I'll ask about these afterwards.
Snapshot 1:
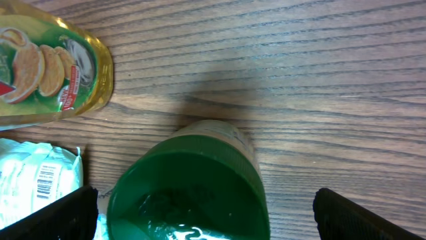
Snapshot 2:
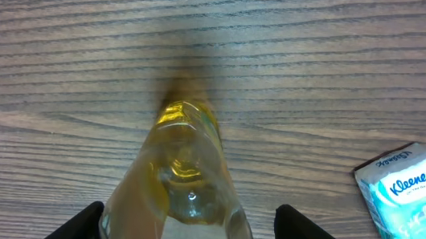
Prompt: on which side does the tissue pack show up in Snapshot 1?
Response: left

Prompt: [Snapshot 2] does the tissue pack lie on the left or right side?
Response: right

